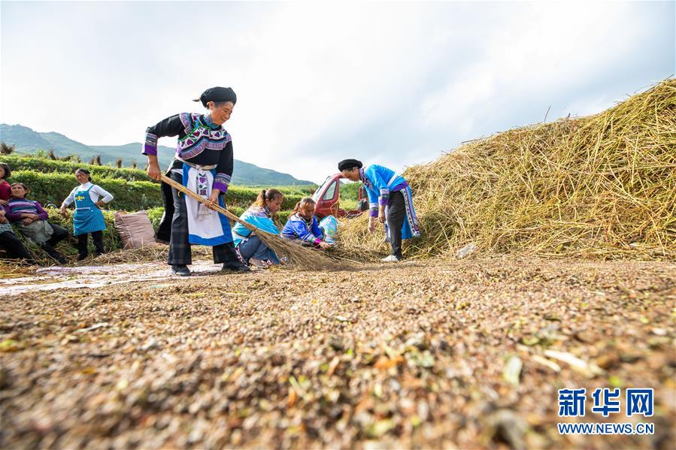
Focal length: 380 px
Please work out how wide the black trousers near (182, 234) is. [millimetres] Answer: 529 mm
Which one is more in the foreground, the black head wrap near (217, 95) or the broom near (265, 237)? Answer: The black head wrap
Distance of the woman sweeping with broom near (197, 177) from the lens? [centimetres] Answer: 308.3 cm
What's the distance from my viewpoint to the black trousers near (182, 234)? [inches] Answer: 119.1 in
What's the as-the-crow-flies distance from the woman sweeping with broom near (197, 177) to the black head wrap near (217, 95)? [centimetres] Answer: 66.3 cm
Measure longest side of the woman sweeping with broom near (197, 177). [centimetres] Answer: 142.1 cm
